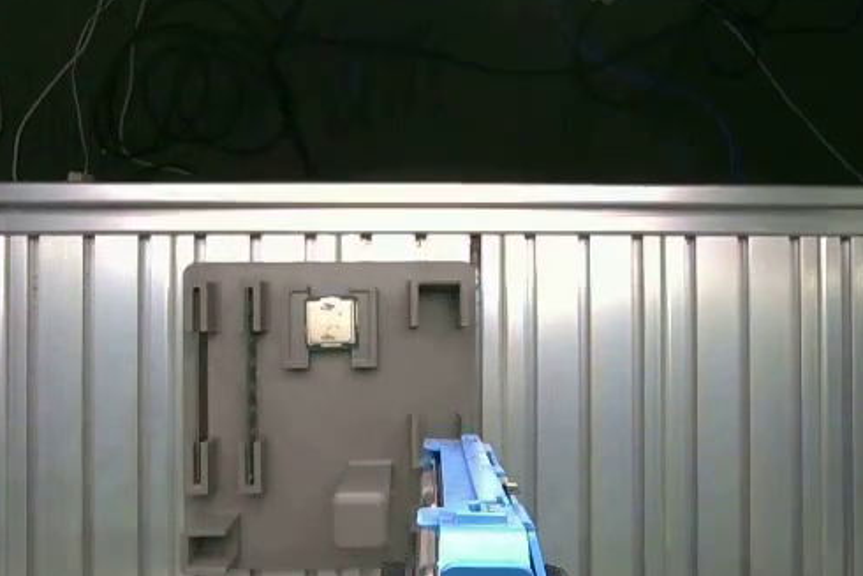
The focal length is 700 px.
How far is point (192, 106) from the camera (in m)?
1.331
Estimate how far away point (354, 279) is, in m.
0.492
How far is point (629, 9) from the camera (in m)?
1.356
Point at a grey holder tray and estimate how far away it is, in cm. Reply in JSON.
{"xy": [324, 367], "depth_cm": 49.2}
